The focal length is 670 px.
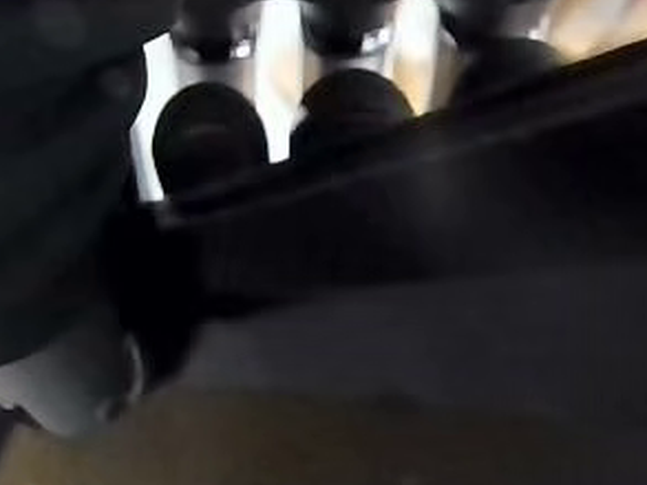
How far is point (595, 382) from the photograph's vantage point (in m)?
0.070

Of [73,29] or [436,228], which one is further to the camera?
[436,228]

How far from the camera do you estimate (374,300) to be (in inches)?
3.17

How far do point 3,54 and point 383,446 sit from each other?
6.3 cm

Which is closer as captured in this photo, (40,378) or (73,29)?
(73,29)

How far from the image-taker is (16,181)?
57mm

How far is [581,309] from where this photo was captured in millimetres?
70

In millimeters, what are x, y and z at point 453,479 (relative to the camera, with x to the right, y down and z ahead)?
(15, 27, 79)

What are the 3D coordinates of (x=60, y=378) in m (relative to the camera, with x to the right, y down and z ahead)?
(-0.034, 0.018, 0.083)

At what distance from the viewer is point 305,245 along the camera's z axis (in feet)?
0.269

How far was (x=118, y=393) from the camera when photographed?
97 mm

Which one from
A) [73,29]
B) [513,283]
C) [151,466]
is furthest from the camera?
[151,466]

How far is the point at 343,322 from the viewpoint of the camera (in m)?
0.083

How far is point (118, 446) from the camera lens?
11.5 cm

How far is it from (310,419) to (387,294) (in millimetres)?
23

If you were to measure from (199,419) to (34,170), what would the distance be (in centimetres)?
5.8

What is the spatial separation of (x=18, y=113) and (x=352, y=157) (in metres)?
0.036

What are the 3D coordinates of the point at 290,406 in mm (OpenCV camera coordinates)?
(-5, 23, 92)

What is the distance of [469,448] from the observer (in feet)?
0.254

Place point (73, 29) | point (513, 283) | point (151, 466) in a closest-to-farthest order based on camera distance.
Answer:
point (73, 29) < point (513, 283) < point (151, 466)

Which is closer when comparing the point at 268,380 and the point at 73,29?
the point at 73,29

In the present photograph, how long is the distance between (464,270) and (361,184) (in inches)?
0.57

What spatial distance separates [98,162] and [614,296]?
0.052m
